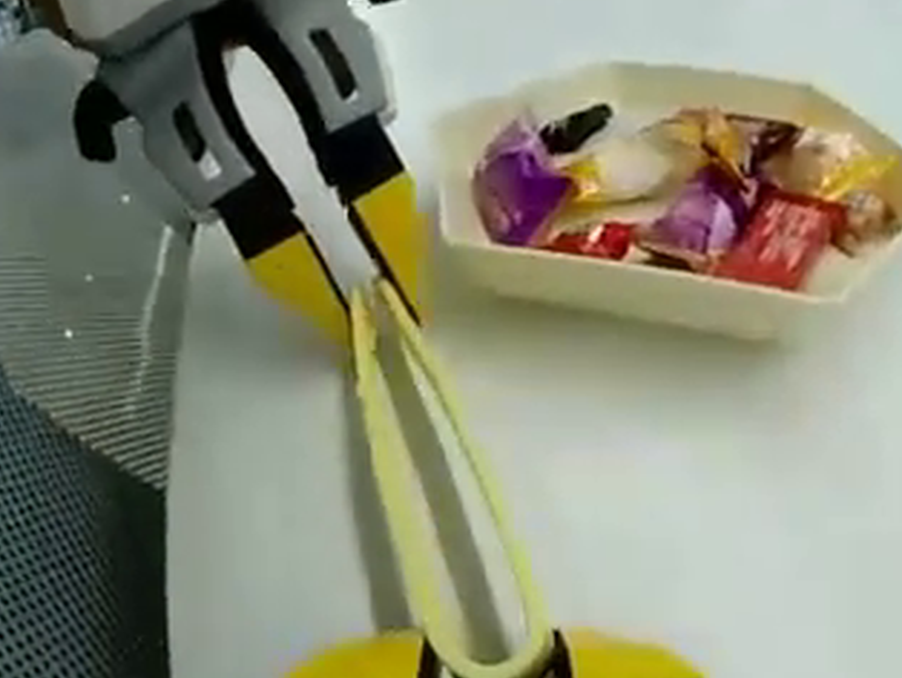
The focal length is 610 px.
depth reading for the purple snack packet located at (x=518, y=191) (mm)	213
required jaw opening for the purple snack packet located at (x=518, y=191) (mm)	35
